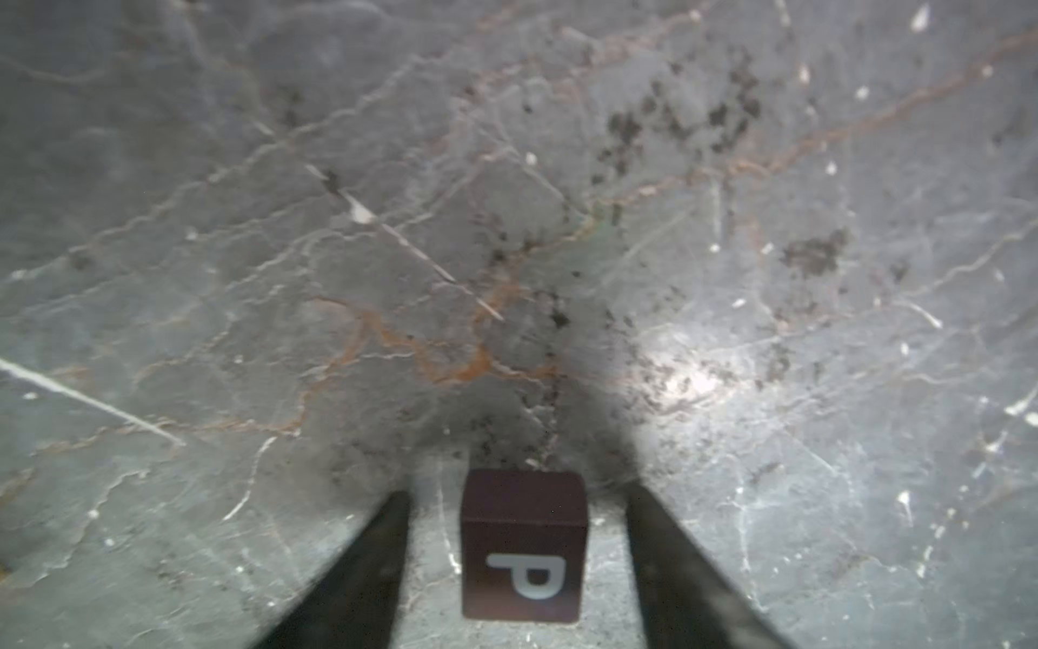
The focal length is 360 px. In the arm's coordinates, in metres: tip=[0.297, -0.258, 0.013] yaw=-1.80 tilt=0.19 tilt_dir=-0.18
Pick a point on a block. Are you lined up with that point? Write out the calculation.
Block: pixel (524, 510)
Going straight down, the gripper lands at: (519, 515)
Gap right in the image ≈ 0.002 m
Gap up in the image ≈ 0.011 m
Image right, in the arm's axes = (cos(yaw), sin(yaw)) = (cos(-1.80), sin(-1.80)) = (-0.227, -0.974)
Image up, in the arm's axes = (-sin(yaw), cos(yaw)) = (0.974, -0.227)
Move = gap right * image right + gap up * image up = 0.002 * (-0.227, -0.974) + 0.011 * (0.974, -0.227) = (0.010, -0.004) m
Goal = tip + move = (0.297, -0.258) + (0.010, -0.004) = (0.307, -0.262) m
Length of the move = sqrt(0.010^2 + (-0.004)^2) = 0.011 m
Lined up (within 0.02 m)? 0.011 < 0.02, so yes
